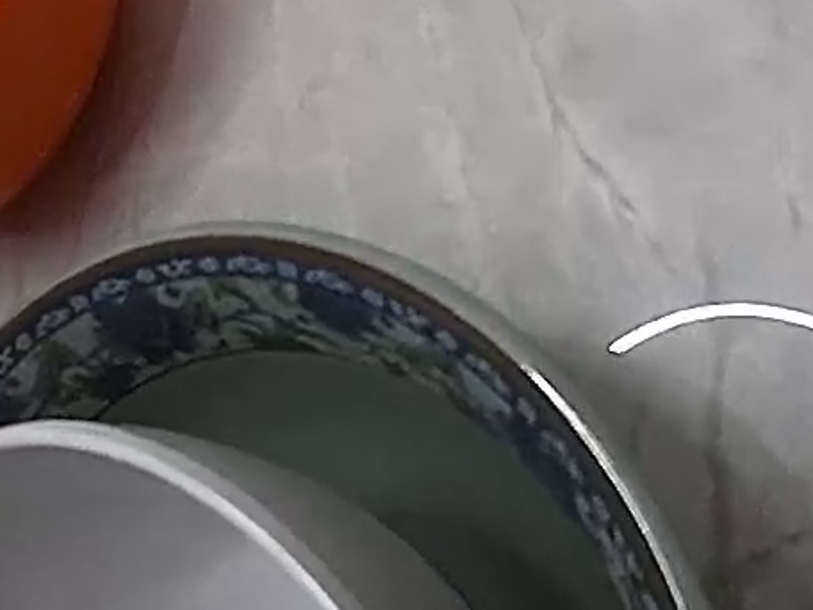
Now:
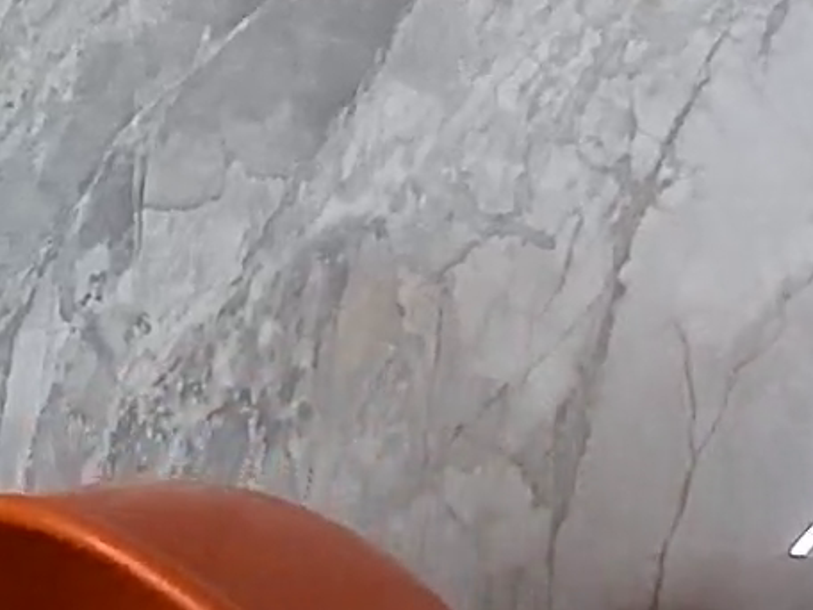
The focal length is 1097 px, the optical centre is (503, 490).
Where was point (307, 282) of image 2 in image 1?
out of view
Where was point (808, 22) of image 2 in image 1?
out of view
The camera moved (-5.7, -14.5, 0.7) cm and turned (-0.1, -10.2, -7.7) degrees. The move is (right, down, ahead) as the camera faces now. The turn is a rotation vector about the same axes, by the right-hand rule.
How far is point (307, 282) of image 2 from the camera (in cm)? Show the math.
In image 1: out of view, so can't triangulate
Depth by eye ≈ 28.1 cm
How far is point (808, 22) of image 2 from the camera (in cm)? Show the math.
In image 1: out of view, so can't triangulate
Depth by eye ≈ 20.6 cm
